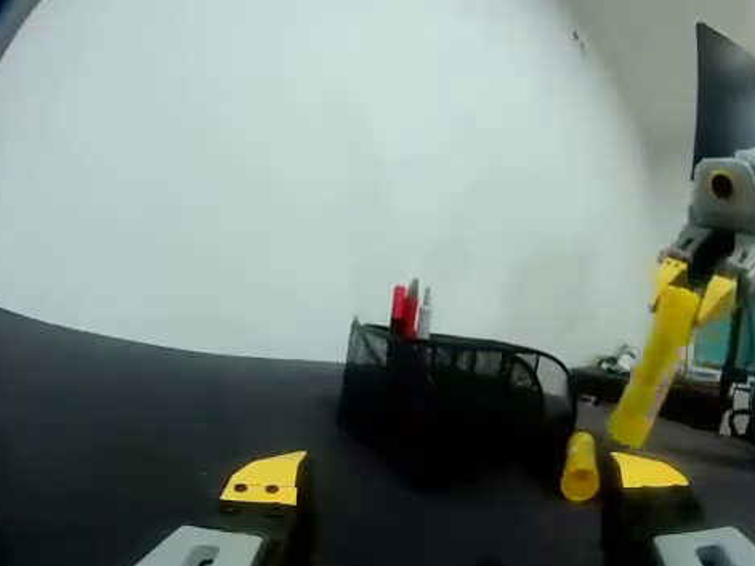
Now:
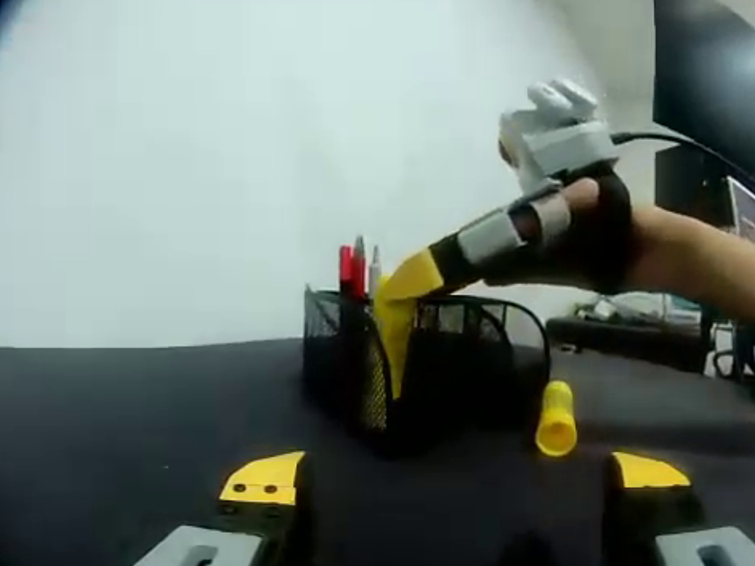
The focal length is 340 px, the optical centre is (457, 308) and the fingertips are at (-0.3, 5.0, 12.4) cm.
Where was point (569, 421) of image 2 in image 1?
[591, 468]
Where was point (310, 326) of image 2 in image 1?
[352, 355]
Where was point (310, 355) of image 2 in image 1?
[349, 381]
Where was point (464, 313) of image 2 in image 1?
[500, 359]
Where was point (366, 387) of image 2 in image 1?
[403, 418]
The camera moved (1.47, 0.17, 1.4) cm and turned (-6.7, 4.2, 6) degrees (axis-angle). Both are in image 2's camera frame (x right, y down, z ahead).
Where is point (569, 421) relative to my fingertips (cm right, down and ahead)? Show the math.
In image 1: (591, 468)
Lens distortion: too large to triangulate
Estimated depth ≈ 22.5 cm
Right of the camera ≈ 8.0 cm
Down from the camera ≈ 8.1 cm
From the fingertips = (right, down, depth) - fingertips = (8.0, 8.1, 22.5) - (-0.3, 5.0, 12.4) = (8.3, 3.1, 10.1) cm
Between the fingers? no
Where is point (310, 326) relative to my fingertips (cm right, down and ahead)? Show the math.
In image 1: (352, 355)
Lens distortion: too large to triangulate
Estimated depth ≈ 28.4 cm
Right of the camera ≈ -13.2 cm
Down from the camera ≈ 1.6 cm
From the fingertips = (right, down, depth) - fingertips = (-13.2, 1.6, 28.4) - (-0.3, 5.0, 12.4) = (-12.9, -3.4, 16.0) cm
Between the fingers? no
